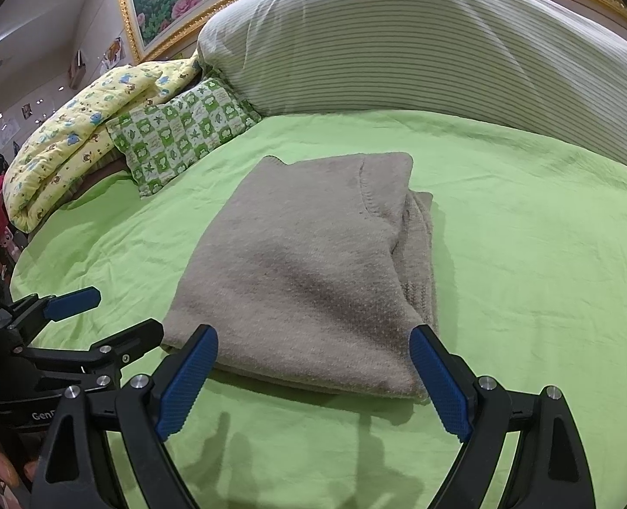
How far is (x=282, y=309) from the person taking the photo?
0.610ft

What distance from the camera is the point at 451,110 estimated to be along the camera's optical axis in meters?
0.387

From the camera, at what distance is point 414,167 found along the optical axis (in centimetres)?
34.8

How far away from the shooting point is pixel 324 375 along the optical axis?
152 mm

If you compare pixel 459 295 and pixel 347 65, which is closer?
pixel 459 295

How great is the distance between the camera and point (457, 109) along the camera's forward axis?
0.380m

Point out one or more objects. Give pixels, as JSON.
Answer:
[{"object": "gold-framed flower painting", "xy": [159, 0]}]

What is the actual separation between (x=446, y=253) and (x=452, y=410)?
0.662 feet

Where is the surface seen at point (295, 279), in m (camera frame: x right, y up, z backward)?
(-0.013, -0.018, -0.190)

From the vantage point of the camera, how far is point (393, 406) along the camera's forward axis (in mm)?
161

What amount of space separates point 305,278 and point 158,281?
225 mm

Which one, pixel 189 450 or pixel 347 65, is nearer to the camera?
pixel 189 450

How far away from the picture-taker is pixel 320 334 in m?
0.171

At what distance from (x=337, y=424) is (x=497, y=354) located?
0.441 ft

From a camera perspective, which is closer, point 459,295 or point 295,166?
point 459,295

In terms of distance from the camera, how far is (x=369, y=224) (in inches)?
7.96

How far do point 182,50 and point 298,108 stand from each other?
75.5 centimetres

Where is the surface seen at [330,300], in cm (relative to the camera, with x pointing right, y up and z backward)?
(1.1, -3.0, -17.5)
